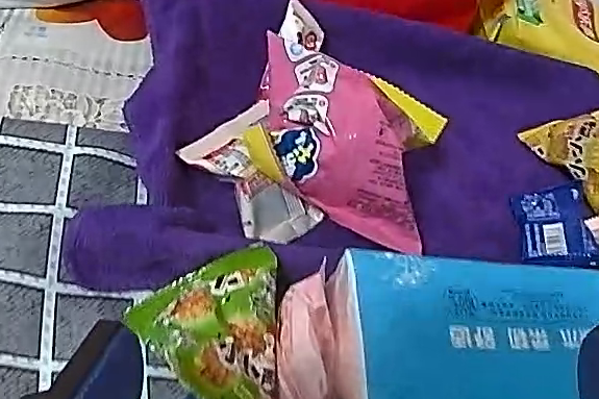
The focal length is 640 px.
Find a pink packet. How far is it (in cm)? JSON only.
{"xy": [332, 133], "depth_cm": 28.9}
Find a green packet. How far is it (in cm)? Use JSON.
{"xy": [211, 321], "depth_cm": 24.1}
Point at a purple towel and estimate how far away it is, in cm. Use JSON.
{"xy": [211, 25], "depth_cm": 38.6}
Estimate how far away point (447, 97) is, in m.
0.458
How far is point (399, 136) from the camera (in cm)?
32.0
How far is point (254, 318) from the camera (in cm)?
25.5
